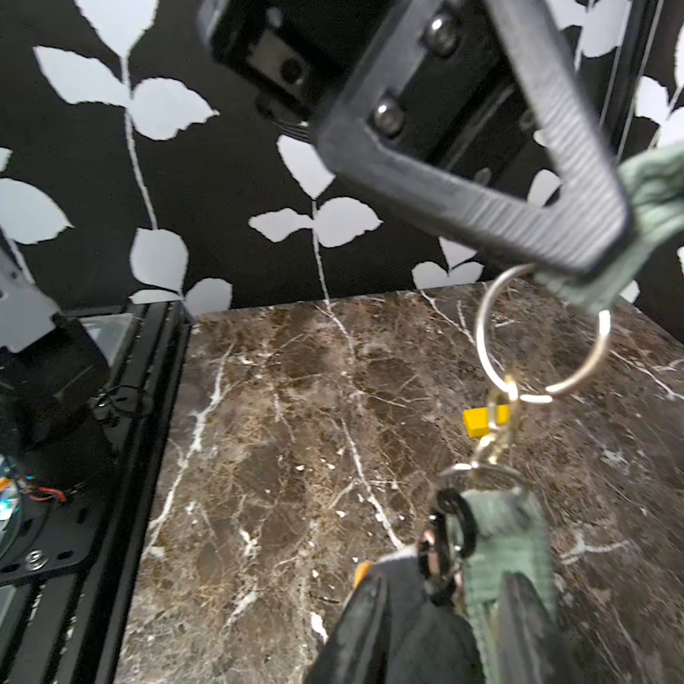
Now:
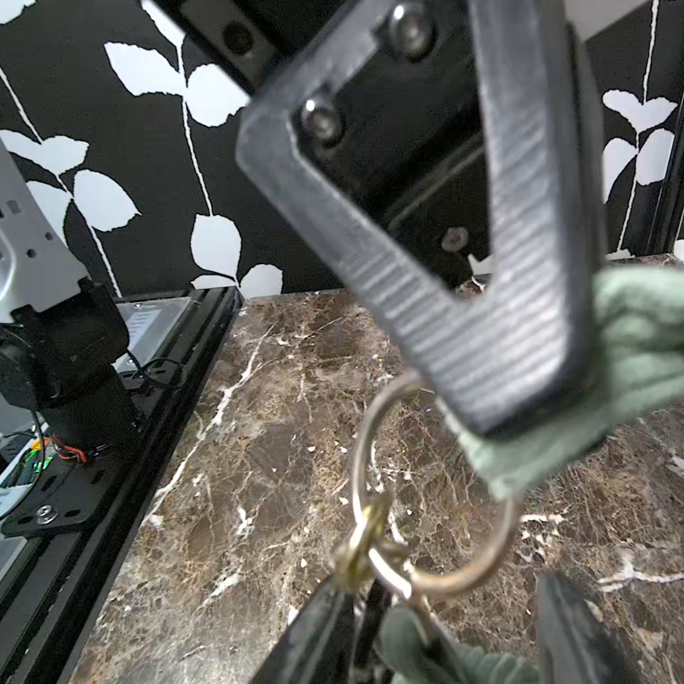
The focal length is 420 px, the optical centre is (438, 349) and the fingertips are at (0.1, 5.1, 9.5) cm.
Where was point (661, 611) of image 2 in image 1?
[606, 573]
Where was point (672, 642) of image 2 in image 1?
[616, 595]
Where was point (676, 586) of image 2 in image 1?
[615, 553]
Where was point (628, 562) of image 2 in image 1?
[580, 539]
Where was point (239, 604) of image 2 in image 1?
[262, 618]
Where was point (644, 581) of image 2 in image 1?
[593, 552]
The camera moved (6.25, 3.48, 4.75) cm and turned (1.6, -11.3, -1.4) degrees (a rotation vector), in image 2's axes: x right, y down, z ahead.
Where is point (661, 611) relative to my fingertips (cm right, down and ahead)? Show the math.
Match in image 1: (606, 573)
Lens distortion: small
With the camera's turn undone = (606, 573) rotated by (-1.6, 11.3, 1.4) degrees = (709, 619)
Shift in x = 709 - 661 = 48 px
Pixels from centre = 709 - 438 = 271 px
Depth = (focal length * move right - pixels from centre * move ahead) / shift = (420 * 6.25 - 271 * 4.75) / 48 = (2625 - 1287.25) / 48 = 1337.75 / 48 = 27.9 cm
Right of the camera ≈ 14.8 cm
Down from the camera ≈ 16.2 cm
From the fingertips = (right, down, depth) - fingertips = (14.8, 16.2, 27.9) - (0.1, 5.1, 9.5) = (14.7, 11.1, 18.4) cm
Would closing now pinch that exact spot? no
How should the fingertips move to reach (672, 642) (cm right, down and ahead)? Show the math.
Match in image 1: (616, 595)
Lens distortion: small
With the camera's turn undone = (616, 595) rotated by (-1.6, 11.3, 1.4) degrees = (721, 646)
Shift in x = 721 - 672 = 49 px
Pixels from centre = 721 - 438 = 283 px
Depth = (focal length * move right - pixels from centre * move ahead) / shift = (420 * 6.25 - 283 * 4.75) / 49 = (2625 - 1344.25) / 49 = 1280.75 / 49 = 26.1 cm
Right of the camera ≈ 14.6 cm
Down from the camera ≈ 17.0 cm
From the fingertips = (right, down, depth) - fingertips = (14.6, 17.0, 26.1) - (0.1, 5.1, 9.5) = (14.5, 11.9, 16.6) cm
Would closing now pinch that exact spot? no
